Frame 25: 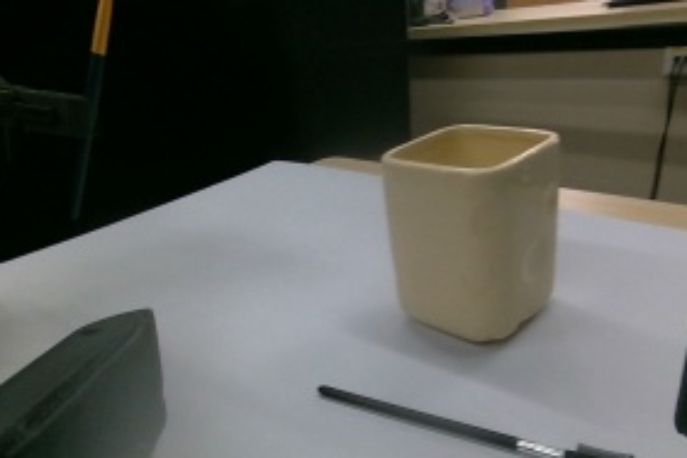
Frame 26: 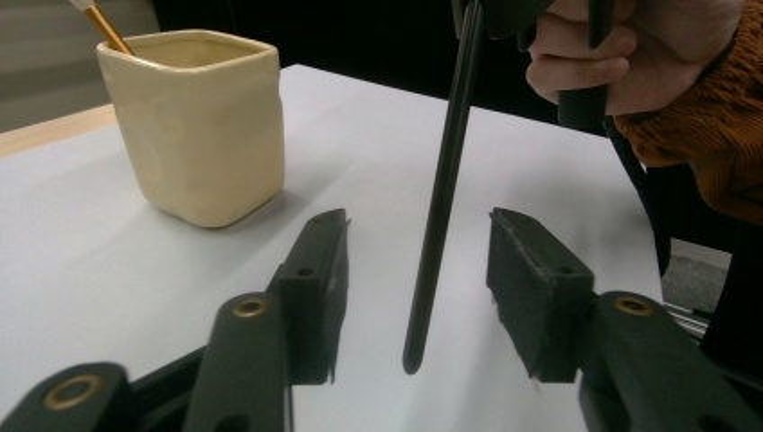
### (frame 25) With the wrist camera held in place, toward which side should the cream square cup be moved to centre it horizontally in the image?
left

